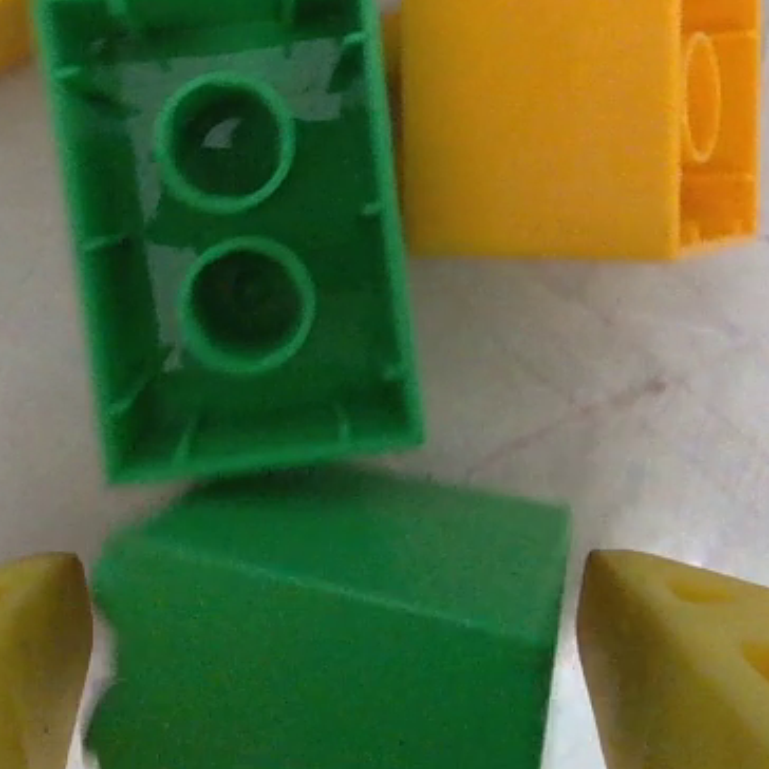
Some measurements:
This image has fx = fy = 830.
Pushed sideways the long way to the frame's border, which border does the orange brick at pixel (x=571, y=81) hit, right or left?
left
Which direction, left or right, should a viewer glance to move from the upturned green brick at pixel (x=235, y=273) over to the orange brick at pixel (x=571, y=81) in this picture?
right
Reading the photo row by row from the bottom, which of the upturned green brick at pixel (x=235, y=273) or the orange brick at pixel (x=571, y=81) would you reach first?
the upturned green brick
